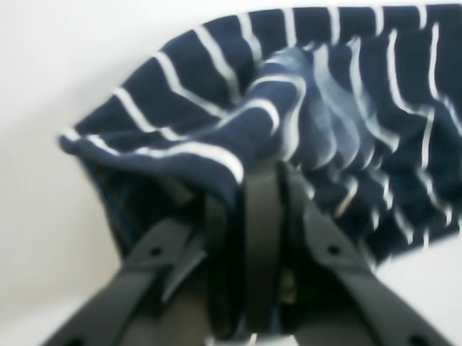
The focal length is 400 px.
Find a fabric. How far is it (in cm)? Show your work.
Pixel: (442, 110)
Endpoints: (382, 6), (410, 249)
Size in the image = sqrt((410 - 382)**2 + (249 - 6)**2) = 245 px
True size ~ 13.4 cm
Distance from the camera = focal length * true size / size in the image = 400 * 13.4 / 245 = 21.9 cm
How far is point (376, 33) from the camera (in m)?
0.219
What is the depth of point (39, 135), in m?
0.233
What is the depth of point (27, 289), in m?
0.229
